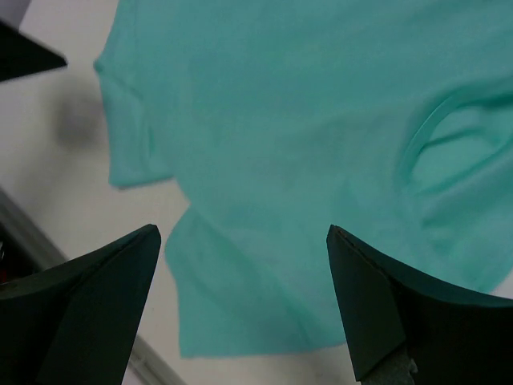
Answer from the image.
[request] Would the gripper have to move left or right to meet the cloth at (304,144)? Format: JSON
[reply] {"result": "right"}
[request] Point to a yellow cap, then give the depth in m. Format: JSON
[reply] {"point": null, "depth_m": null}
